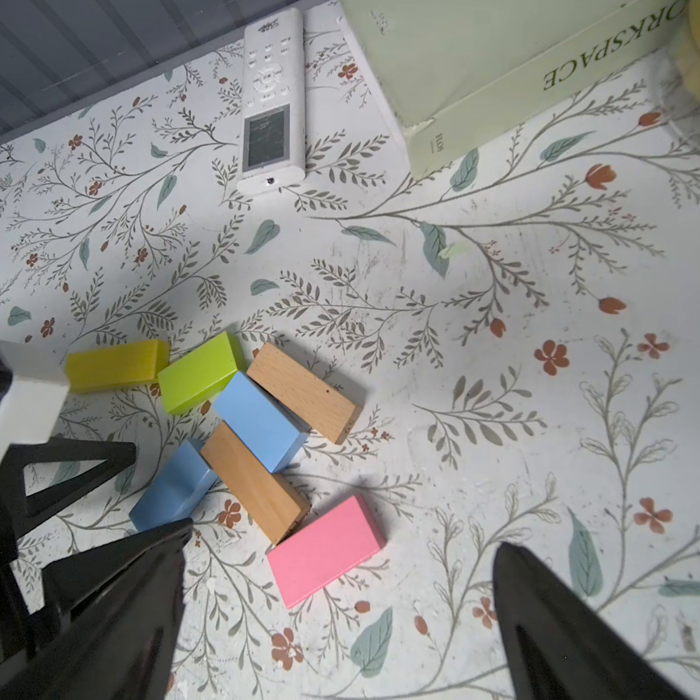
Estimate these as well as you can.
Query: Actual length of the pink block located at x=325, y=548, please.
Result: about 6.4 centimetres
